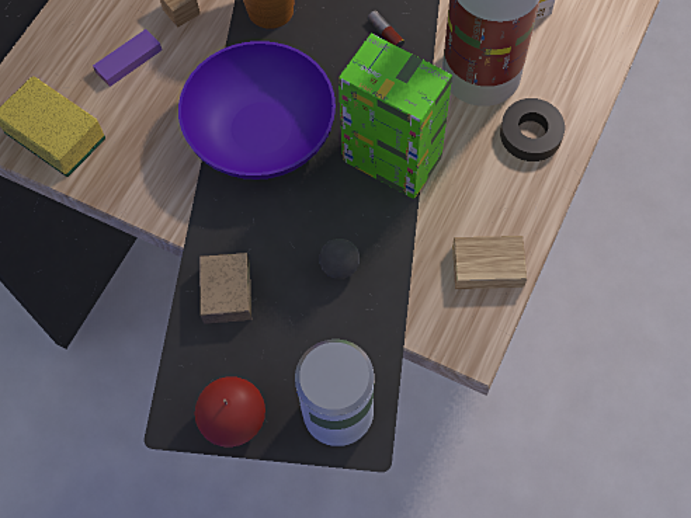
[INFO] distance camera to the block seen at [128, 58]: 112 cm
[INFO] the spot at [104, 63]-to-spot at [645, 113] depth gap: 90 cm
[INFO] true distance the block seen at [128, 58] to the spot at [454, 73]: 35 cm
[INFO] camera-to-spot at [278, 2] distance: 110 cm
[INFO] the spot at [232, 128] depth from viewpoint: 110 cm
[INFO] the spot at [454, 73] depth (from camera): 108 cm
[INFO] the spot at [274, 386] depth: 99 cm
